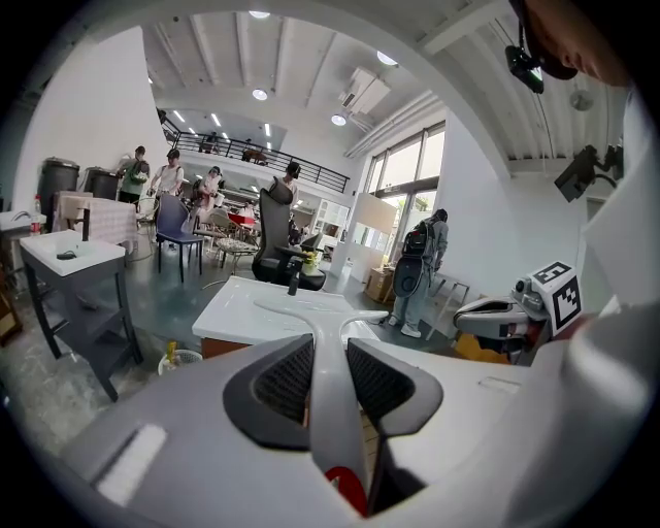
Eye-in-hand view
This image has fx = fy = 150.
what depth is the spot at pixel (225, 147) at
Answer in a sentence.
From the viewpoint of this photo, the spot at pixel (225, 147) is 4.75 m away.
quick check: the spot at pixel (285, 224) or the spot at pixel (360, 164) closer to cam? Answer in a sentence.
Checking the spot at pixel (285, 224) against the spot at pixel (360, 164), the one with less depth is the spot at pixel (285, 224).
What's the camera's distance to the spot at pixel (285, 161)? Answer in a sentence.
The distance from the camera to the spot at pixel (285, 161) comes out to 5.64 m.
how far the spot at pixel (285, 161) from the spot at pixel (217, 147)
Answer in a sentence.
Measured in 3D, the distance from the spot at pixel (285, 161) to the spot at pixel (217, 147) is 2.97 m.
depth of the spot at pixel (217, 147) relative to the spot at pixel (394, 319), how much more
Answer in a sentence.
The depth gap between the spot at pixel (394, 319) and the farther spot at pixel (217, 147) is 2.89 m.
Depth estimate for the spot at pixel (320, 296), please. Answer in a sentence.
The camera sees the spot at pixel (320, 296) at a depth of 0.82 m.
